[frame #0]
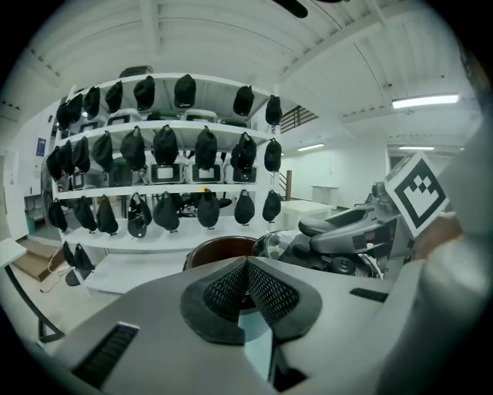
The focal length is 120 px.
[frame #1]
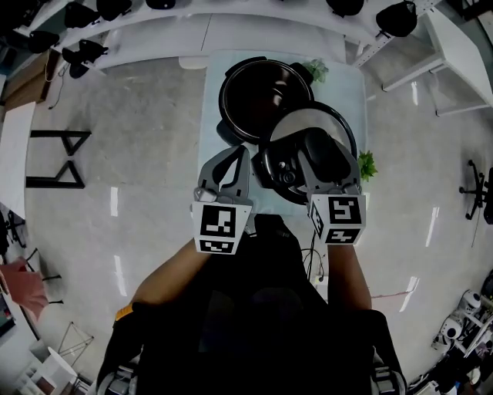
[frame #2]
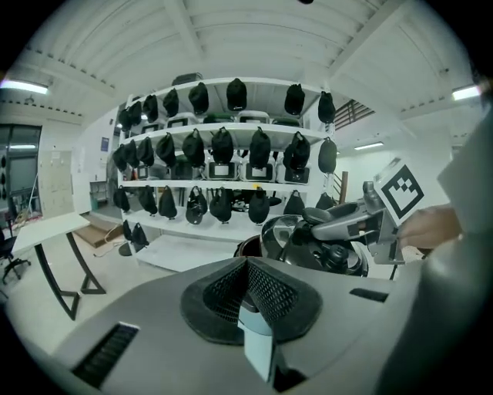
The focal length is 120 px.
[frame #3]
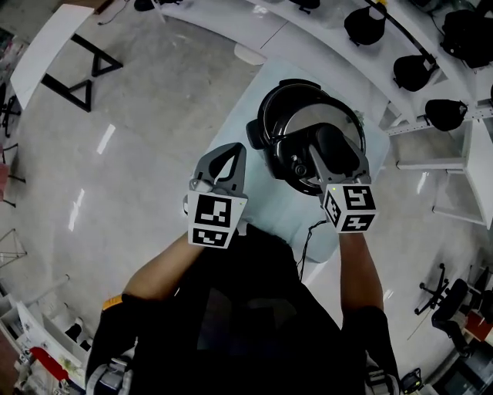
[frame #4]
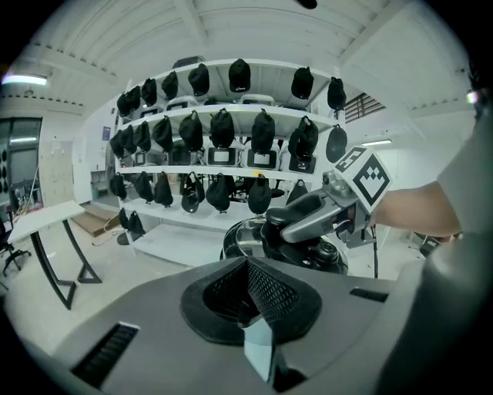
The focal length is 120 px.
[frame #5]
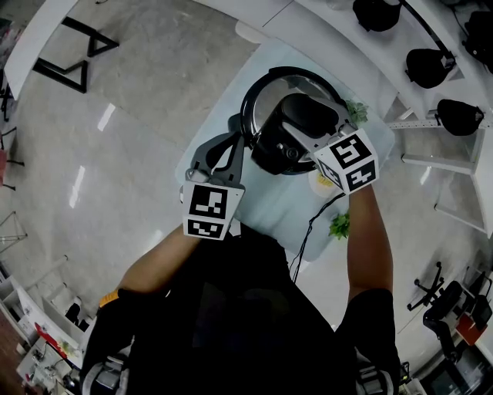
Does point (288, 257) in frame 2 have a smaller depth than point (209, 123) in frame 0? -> Yes.
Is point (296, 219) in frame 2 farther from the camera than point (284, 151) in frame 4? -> No.
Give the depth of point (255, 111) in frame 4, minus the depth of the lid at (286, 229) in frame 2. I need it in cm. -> 40 cm.
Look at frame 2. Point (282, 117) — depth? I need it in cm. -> About 120 cm.
